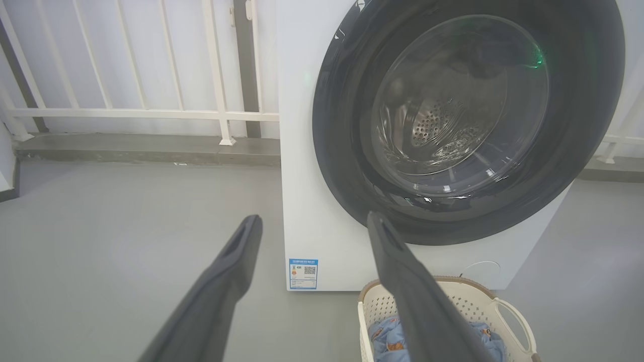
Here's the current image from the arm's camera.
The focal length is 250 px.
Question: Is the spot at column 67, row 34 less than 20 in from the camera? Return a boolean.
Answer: false

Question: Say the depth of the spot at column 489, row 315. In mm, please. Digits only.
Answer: 494

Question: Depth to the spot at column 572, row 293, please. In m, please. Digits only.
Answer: 0.665

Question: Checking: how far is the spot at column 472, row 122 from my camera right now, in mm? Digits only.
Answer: 449

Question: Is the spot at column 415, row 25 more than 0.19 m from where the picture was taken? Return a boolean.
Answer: true

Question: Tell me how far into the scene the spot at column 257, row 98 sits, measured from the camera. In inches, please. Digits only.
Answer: 44.1

